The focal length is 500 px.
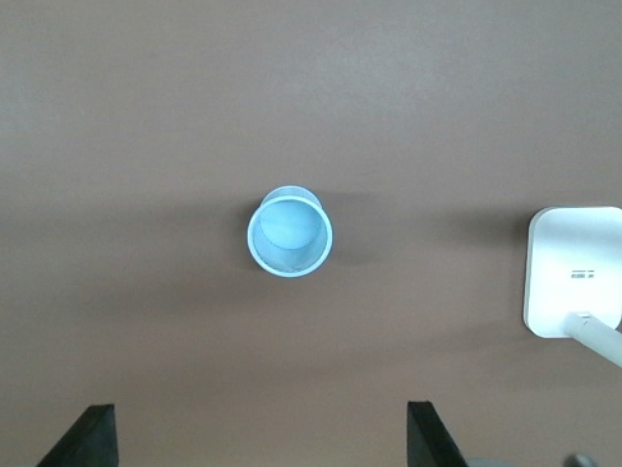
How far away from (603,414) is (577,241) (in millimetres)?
256

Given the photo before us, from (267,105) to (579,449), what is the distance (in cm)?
63.1

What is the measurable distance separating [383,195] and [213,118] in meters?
0.229

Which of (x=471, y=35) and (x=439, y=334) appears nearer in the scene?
(x=471, y=35)

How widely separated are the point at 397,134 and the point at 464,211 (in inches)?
5.02

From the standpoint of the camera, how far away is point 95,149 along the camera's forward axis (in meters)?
0.598

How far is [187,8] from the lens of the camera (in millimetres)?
567

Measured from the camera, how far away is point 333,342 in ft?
2.152

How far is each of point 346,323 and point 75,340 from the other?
0.362m

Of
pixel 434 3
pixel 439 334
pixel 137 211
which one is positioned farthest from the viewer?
pixel 439 334

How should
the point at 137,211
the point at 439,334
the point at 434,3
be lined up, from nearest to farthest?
the point at 434,3
the point at 137,211
the point at 439,334

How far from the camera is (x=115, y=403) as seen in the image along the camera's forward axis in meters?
0.669

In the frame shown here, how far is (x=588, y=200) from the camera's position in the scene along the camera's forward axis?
0.622 metres

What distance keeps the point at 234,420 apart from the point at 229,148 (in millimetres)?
370

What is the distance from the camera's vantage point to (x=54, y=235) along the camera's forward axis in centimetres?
61.9

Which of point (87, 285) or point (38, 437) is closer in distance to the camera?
point (87, 285)

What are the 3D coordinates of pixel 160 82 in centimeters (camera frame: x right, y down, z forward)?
(-18.1, -18.1, 58.3)

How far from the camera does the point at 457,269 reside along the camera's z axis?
0.638 meters

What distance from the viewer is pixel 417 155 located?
60.7 cm

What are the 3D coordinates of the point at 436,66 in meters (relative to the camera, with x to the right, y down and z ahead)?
(0.147, -0.197, 0.586)

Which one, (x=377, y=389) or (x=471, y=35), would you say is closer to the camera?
(x=471, y=35)

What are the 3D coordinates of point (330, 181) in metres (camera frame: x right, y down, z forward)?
(0.023, -0.064, 0.612)

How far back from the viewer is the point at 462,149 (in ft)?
1.991
